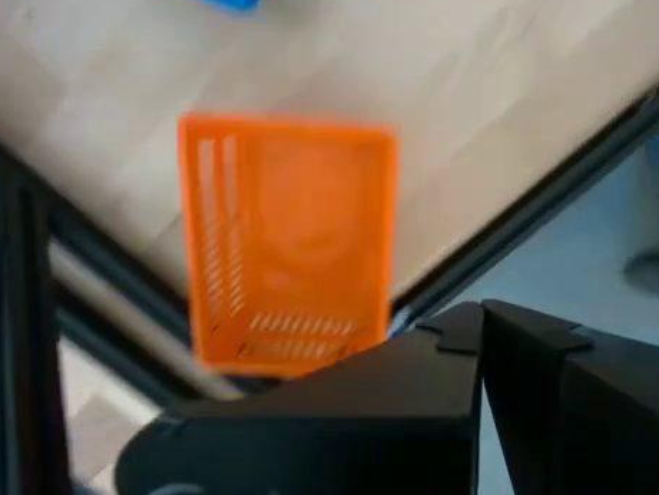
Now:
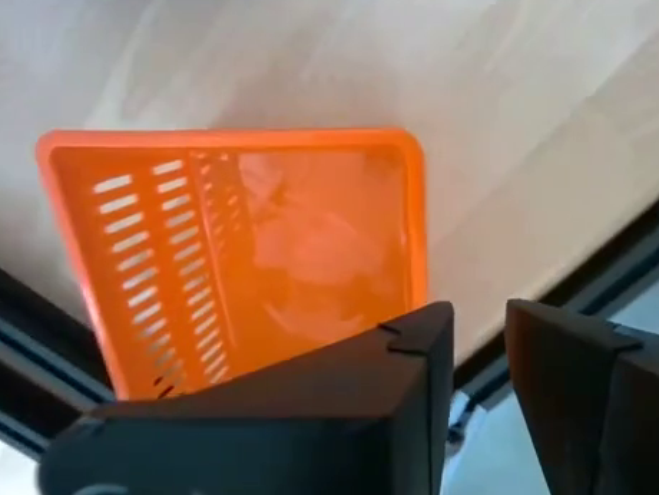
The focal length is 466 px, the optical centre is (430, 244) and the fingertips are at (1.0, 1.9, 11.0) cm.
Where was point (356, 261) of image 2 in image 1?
[338, 224]
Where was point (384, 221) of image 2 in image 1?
[364, 195]
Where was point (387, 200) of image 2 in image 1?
[368, 180]
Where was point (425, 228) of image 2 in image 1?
[393, 203]
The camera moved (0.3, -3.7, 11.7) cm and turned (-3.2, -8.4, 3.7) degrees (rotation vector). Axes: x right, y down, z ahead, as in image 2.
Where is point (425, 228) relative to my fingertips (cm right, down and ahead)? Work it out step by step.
In image 1: (393, 203)
Lens distortion: small
Corrected for the turn = (393, 203) rotated by (3.2, 8.4, -3.7) degrees = (458, 177)
Disparity in y = 177 - 228 = -51 px
Pixels from centre = 177 - 244 = -67 px
Depth = (focal length × move down - pixels from centre × move ahead) / disparity = (466 × (-3.7) - (-67) × 11.7) / (-51) = (-1724.2 - (-783.9)) / (-51) = -940.3 / (-51) = 18.4 cm
Right of the camera = (x - centre x) × depth / focal length = (425 - 430) × 18.4 / 466 = -0.2 cm
Down from the camera = (y - centre y) × depth / focal length = (228 - 244) × 18.4 / 466 = -0.6 cm
From the fingertips = (right, down, depth) - fingertips = (-0.2, -0.6, 18.4) - (1.0, 1.9, 11.0) = (-1.2, -2.5, 7.4) cm
If I closed now, would that point be between the fingertips? no
